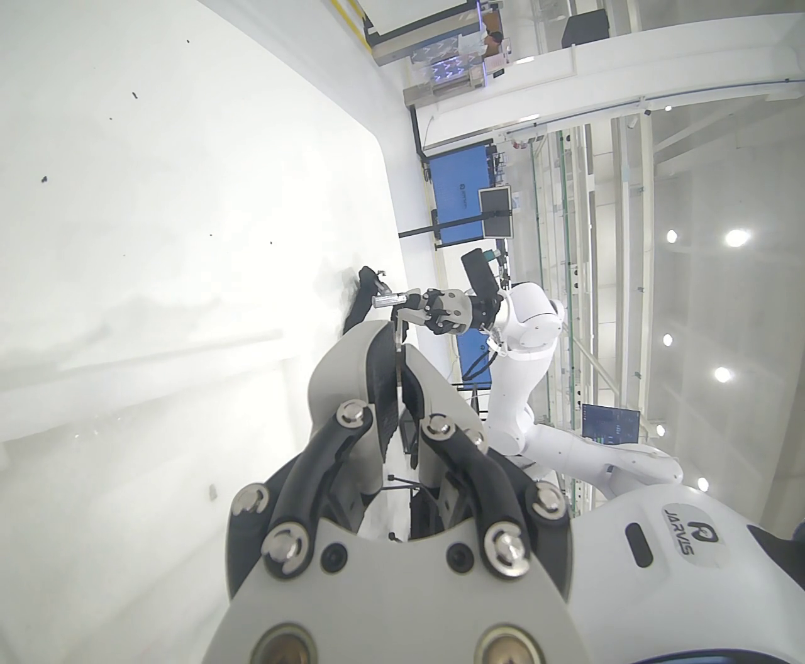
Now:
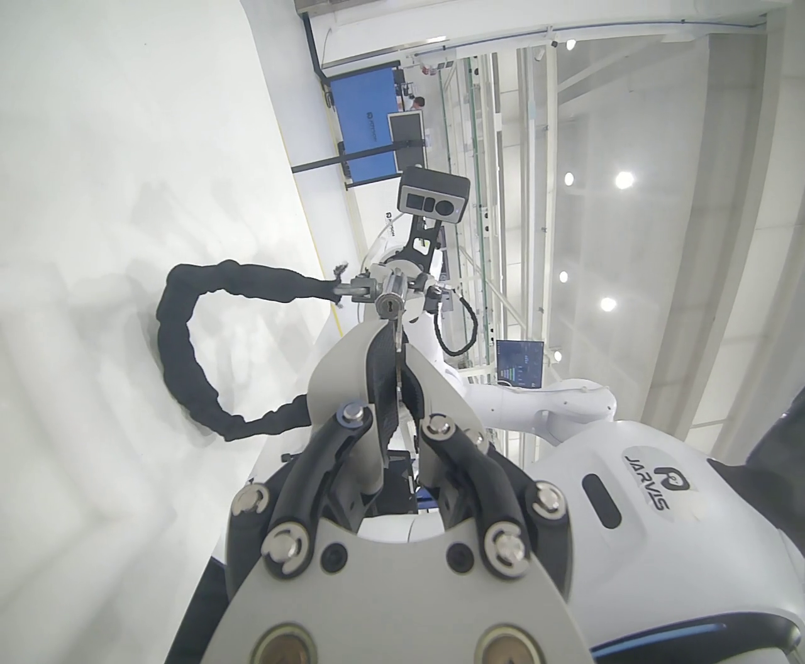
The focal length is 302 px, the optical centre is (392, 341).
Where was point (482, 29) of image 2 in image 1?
[572, 105]
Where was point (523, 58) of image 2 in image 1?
[616, 126]
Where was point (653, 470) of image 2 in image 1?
[686, 523]
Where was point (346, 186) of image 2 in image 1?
[435, 247]
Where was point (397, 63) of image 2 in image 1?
[490, 140]
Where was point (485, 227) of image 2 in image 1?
[575, 284]
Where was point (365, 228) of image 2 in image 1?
[449, 281]
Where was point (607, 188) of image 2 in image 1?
[717, 247]
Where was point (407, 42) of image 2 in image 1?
[501, 122]
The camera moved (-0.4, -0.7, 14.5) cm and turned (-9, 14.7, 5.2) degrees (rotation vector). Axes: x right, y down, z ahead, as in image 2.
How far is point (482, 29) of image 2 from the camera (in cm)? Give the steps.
Same point in image 1: (572, 105)
Lens distortion: too large to triangulate
Depth ≈ 270.5 cm
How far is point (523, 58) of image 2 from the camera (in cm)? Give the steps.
Same point in image 1: (616, 126)
Lens distortion: too large to triangulate
Depth ≈ 360.5 cm
